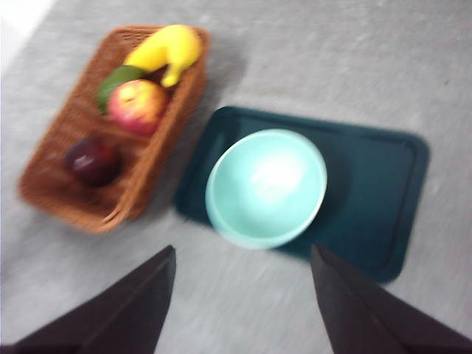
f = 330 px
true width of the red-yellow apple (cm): 7.0
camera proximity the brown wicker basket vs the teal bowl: teal bowl
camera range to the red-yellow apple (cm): 41.8
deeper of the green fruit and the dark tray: green fruit
